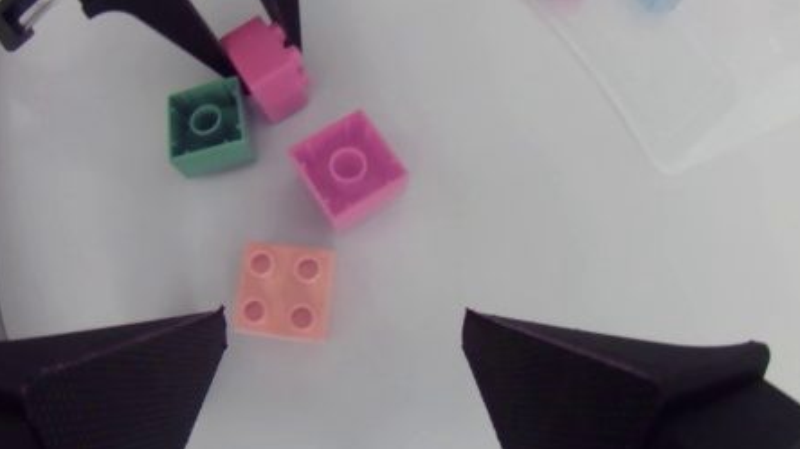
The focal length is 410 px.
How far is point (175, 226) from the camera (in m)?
0.161
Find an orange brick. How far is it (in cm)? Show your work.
Location: (285, 293)
Edge pixels: (278, 336), (290, 245)
Apparent size = √((290 − 278)² + (336 − 245)²) = 92 px
Real size ≈ 3.1 cm
Depth = focal length × real size / apparent size = 410 × 3.1 / 92 = 13.8 cm
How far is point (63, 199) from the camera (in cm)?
16.8
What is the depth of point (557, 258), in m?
0.152
